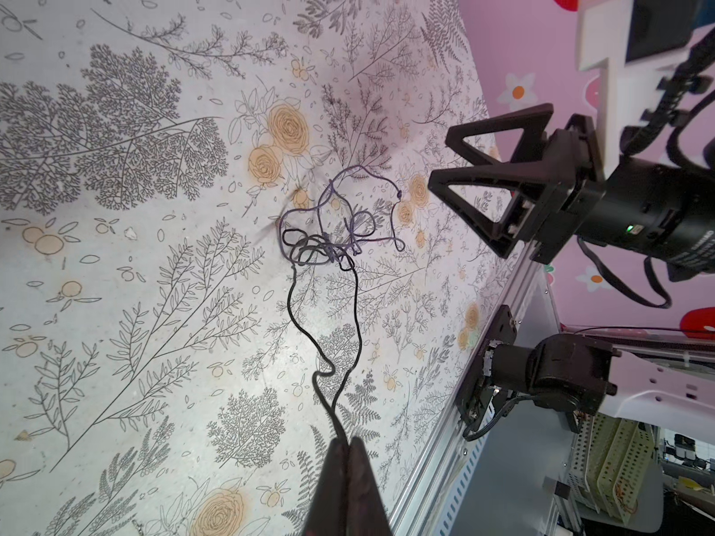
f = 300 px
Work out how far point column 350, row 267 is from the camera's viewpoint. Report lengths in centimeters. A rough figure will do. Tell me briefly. About 30 centimeters from the camera.
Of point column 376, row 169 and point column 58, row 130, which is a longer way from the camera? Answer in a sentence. That would be point column 376, row 169.
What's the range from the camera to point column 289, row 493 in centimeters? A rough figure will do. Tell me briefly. 25 centimeters.
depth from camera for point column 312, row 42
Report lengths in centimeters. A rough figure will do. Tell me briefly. Depth: 28 centimeters.
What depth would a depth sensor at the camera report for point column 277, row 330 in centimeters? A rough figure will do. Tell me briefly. 25 centimeters from the camera.
